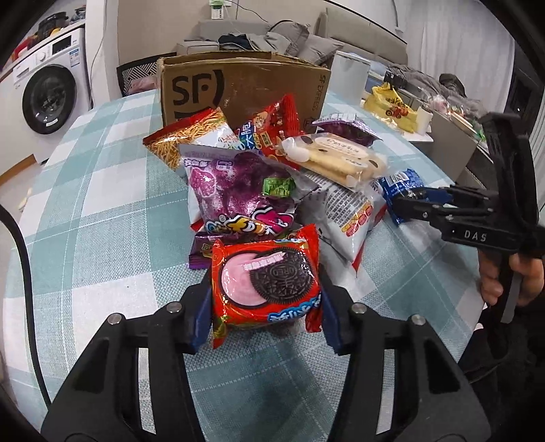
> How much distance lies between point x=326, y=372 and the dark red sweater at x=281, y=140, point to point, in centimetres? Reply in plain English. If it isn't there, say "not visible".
not visible
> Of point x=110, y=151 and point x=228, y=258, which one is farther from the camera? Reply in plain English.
I'd go with point x=110, y=151.
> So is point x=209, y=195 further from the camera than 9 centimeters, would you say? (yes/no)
yes
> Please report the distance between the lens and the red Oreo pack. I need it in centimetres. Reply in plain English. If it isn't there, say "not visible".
Depth: 9.0 centimeters.
